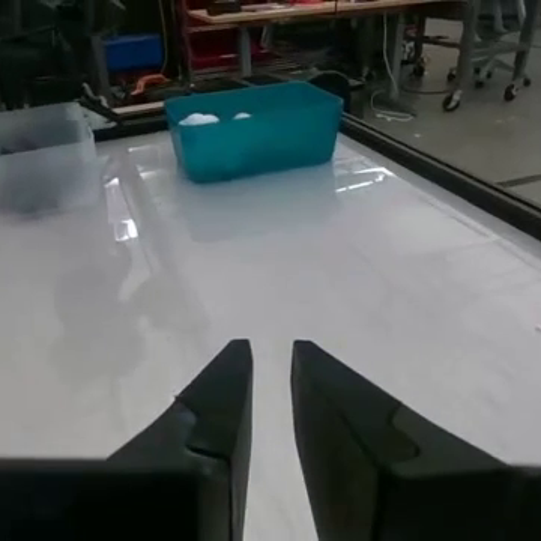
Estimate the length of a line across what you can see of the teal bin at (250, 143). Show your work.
Actual size ≈ 18.1 cm
Edges: (173, 142), (340, 119)
Size in the image = sqrt((340 - 173)^2 + (142 - 119)^2) = 169 px
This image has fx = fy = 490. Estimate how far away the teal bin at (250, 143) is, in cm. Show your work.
Depth = focal length * actual size / size in the image = 490 * 18.1 / 169 = 52.5 cm
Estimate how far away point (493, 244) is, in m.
0.390
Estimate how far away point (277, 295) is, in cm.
35.0
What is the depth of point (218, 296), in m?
0.353
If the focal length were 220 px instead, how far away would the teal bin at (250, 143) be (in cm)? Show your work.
Depth = focal length * actual size / size in the image = 220 * 18.1 / 169 = 23.6 cm
